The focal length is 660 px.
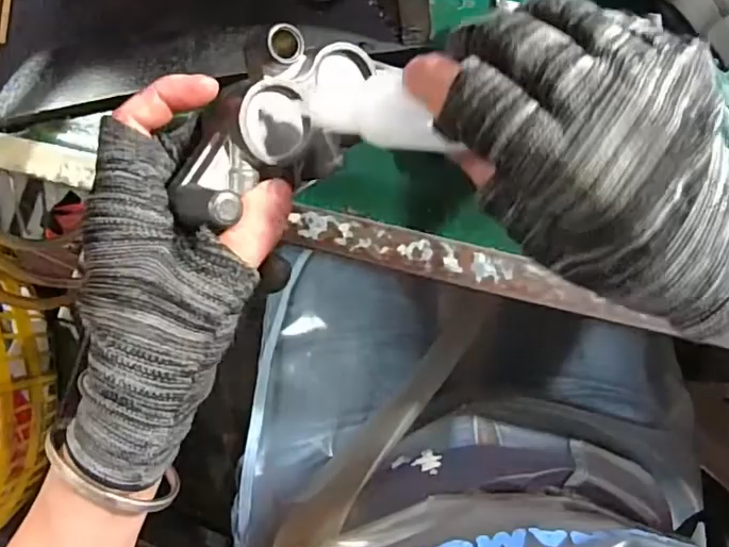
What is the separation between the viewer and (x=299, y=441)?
1.456 feet

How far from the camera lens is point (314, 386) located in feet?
1.514

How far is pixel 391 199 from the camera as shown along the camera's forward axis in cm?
30.5

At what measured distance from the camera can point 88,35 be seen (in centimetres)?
30.7

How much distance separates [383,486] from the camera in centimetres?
35.5
